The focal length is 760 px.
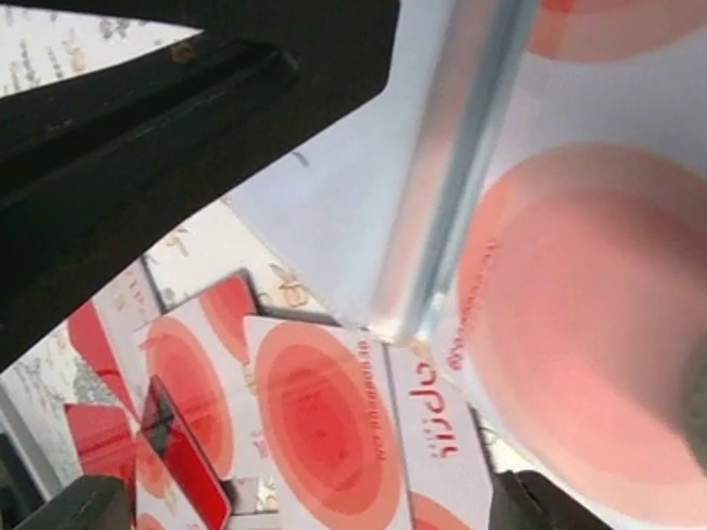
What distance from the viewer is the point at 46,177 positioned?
0.088 m

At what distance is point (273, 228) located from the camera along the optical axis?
161mm

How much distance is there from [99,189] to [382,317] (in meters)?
0.070

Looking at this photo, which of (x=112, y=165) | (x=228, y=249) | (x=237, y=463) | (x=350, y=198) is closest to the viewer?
(x=112, y=165)

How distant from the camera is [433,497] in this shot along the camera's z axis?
6.25 inches

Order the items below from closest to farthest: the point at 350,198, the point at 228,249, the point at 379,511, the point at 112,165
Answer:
1. the point at 112,165
2. the point at 350,198
3. the point at 379,511
4. the point at 228,249

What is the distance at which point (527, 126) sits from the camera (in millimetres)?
110

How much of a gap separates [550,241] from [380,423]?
0.070 meters

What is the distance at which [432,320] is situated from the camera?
139 millimetres

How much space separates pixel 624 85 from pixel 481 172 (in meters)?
0.027

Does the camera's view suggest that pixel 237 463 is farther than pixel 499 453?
Yes

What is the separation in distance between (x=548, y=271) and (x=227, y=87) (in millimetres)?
54

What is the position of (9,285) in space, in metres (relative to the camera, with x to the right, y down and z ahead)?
(-0.037, 0.002, 0.080)

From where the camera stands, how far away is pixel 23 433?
442 millimetres

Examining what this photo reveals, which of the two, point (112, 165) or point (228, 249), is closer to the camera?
point (112, 165)

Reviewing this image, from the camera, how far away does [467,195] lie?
122 mm

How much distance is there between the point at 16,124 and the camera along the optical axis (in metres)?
0.094

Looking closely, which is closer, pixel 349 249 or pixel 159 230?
pixel 159 230

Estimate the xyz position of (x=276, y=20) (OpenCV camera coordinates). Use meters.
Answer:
(-0.009, -0.027, 0.082)

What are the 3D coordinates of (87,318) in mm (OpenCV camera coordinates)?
(-108, 22, 300)

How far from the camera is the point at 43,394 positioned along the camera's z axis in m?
0.387

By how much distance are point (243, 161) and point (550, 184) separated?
4.4 cm

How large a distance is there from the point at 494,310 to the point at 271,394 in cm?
9.3
